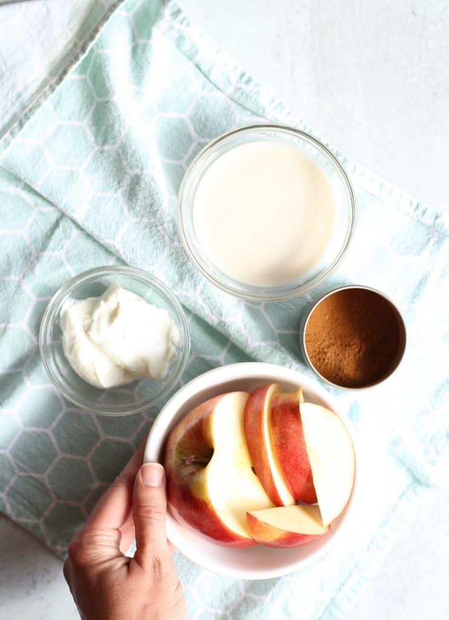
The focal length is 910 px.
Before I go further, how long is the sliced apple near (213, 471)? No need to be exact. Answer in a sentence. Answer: The overall length of the sliced apple near (213, 471) works out to 76 millimetres.
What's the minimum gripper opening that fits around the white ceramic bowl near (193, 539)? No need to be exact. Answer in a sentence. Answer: The span of the white ceramic bowl near (193, 539) from edge to edge is 119 millimetres.
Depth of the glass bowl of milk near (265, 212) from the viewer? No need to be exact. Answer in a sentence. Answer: The distance between the lens and the glass bowl of milk near (265, 212) is 544 millimetres.
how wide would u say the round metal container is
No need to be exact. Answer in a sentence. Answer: The round metal container measures 63 millimetres across.
